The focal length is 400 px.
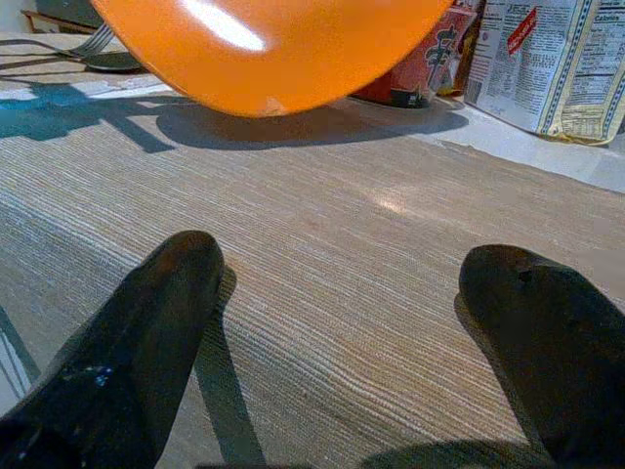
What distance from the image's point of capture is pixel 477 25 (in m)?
0.404

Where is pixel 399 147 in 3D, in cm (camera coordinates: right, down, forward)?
(5.2, -5.0, 23.8)

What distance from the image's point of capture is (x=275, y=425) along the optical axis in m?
0.099

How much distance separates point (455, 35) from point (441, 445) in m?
0.331

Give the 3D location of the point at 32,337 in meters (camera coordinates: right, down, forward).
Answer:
(-0.115, 0.044, 0.163)

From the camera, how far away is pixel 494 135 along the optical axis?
12.36 inches

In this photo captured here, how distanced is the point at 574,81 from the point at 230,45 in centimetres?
27.5

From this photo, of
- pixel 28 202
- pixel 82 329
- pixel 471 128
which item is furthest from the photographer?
pixel 471 128

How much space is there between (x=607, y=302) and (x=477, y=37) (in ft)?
1.363

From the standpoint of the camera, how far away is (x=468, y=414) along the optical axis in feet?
0.268

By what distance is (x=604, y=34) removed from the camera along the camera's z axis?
29.6cm

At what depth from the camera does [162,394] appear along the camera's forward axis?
0.069m

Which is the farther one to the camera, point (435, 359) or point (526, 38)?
point (526, 38)

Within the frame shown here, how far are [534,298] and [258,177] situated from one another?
0.119 meters

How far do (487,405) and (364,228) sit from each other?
2.85 inches

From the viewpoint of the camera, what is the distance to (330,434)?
3.50 inches

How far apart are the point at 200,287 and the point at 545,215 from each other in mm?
161

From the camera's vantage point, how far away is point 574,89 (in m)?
0.316

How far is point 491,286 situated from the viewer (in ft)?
0.292

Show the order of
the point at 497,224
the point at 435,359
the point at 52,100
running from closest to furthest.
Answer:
1. the point at 435,359
2. the point at 497,224
3. the point at 52,100

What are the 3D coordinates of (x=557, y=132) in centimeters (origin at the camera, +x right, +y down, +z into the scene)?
(20.2, -8.1, 32.7)

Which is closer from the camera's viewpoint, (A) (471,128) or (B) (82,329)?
(B) (82,329)

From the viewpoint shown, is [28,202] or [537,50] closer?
[28,202]
